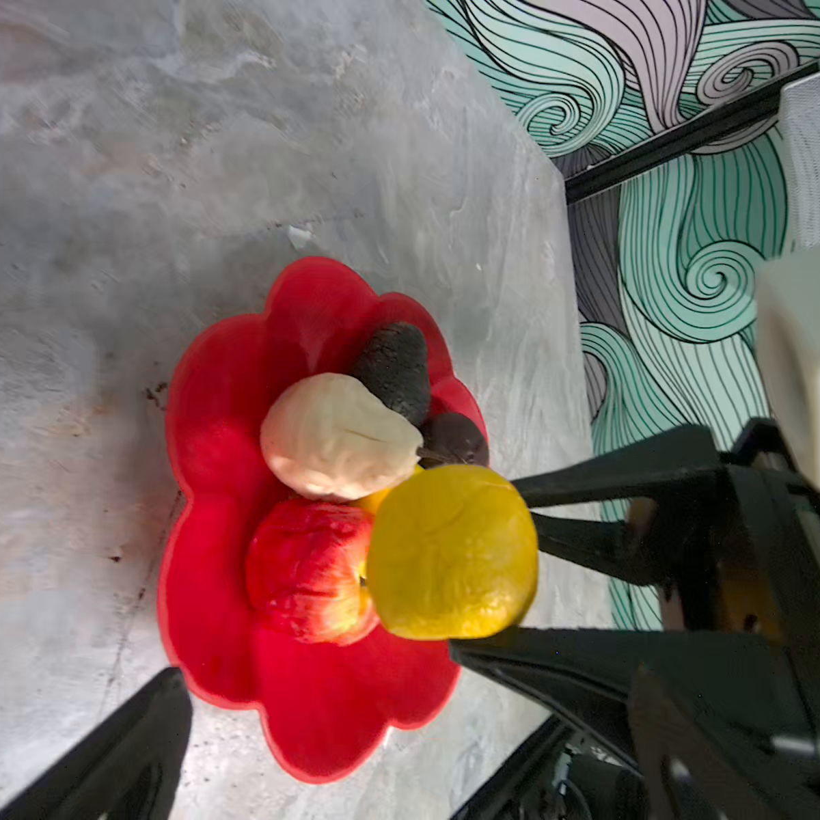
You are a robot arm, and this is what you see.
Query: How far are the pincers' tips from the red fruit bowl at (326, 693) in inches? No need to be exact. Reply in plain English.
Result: Roughly 7 in.
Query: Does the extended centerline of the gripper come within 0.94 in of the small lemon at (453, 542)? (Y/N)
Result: Y
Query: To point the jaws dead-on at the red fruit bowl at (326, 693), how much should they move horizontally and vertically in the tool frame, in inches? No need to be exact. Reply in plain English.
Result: Move 2 in to the left and 6 in down.
